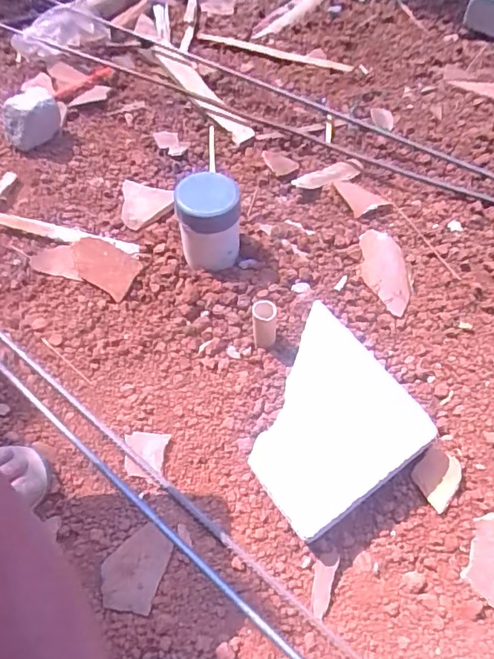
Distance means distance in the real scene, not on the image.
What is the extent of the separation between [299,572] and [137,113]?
849 mm

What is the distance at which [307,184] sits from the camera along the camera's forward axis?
0.833m

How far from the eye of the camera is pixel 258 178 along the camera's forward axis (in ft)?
2.839

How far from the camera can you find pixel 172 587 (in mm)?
524

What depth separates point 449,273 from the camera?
720 mm

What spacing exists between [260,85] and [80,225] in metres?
0.440

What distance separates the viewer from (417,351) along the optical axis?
660mm

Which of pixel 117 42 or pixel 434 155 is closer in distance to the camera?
pixel 434 155

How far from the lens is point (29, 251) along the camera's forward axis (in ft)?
2.603

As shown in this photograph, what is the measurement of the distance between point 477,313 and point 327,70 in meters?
0.599

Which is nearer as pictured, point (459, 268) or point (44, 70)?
point (459, 268)

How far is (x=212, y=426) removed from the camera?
63.6cm

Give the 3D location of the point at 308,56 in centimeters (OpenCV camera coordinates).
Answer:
(12.7, -55.0, 100.8)

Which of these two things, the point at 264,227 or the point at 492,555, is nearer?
the point at 492,555

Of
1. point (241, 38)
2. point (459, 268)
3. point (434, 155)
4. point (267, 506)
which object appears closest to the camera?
point (267, 506)

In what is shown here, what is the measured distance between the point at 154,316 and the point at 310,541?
38.6 cm

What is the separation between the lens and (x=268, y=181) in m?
0.856

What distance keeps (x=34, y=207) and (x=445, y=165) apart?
0.699 metres

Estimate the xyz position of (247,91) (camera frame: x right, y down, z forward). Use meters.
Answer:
(0.002, -0.458, 0.964)

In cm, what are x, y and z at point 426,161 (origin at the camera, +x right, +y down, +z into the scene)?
(31.3, -29.1, 84.7)

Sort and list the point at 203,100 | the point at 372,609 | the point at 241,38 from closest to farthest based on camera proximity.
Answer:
the point at 372,609
the point at 203,100
the point at 241,38

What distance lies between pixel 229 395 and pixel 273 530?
0.605 feet

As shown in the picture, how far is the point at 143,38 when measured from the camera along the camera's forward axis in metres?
1.033
